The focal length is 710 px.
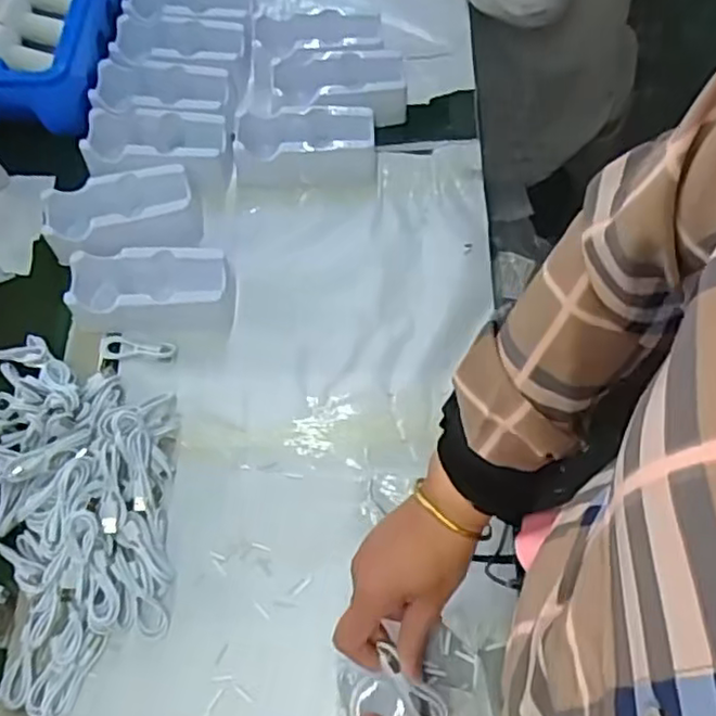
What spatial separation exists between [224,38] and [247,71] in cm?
5.3

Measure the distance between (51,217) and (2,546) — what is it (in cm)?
35.2

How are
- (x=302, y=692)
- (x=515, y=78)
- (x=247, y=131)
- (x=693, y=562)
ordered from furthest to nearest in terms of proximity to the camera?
(x=515, y=78), (x=247, y=131), (x=302, y=692), (x=693, y=562)

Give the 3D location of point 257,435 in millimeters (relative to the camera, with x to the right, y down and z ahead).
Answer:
(-98, 76, 694)

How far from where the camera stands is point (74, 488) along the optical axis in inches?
24.85

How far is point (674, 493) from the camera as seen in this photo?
184 mm

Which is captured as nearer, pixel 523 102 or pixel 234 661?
pixel 234 661

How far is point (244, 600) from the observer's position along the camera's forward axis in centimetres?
62.9

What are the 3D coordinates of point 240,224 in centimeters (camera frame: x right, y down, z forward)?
(-13.1, -14.9, 78.8)

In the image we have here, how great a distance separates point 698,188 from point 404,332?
45.1cm

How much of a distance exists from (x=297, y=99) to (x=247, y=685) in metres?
0.637

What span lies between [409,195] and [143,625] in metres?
0.524

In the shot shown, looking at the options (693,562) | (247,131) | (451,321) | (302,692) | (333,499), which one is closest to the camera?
(693,562)

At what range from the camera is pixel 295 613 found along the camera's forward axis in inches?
24.59

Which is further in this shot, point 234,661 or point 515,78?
point 515,78

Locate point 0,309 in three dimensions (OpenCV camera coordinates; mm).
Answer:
(-388, -52, 769)

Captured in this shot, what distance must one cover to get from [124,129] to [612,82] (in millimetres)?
795

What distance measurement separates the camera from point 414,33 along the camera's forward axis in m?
0.912

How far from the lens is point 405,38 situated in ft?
2.965

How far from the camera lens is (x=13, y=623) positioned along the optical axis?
62.5 cm

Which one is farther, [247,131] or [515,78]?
[515,78]

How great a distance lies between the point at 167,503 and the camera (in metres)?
0.658

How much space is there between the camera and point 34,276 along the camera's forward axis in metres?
0.789
